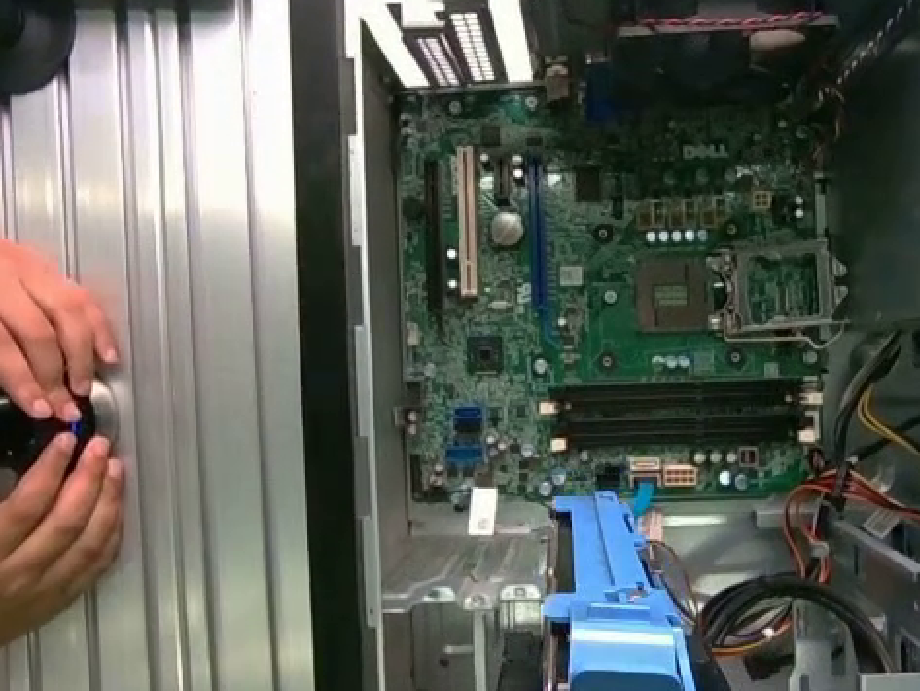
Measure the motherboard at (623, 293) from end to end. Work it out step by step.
Real size ≈ 24.9 cm
Opposite edges: (401, 297), (838, 291)
Size in the image = √((838 - 401)² + (297 - 291)²) = 437 px
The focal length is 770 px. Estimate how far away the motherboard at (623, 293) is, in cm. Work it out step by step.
Depth = focal length × real size / size in the image = 770 × 24.9 / 437 = 43.9 cm
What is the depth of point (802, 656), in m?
0.408
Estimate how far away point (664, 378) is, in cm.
45.0
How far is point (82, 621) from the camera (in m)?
0.482
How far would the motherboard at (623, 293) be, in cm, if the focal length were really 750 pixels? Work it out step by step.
Depth = focal length × real size / size in the image = 750 × 24.9 / 437 = 42.7 cm
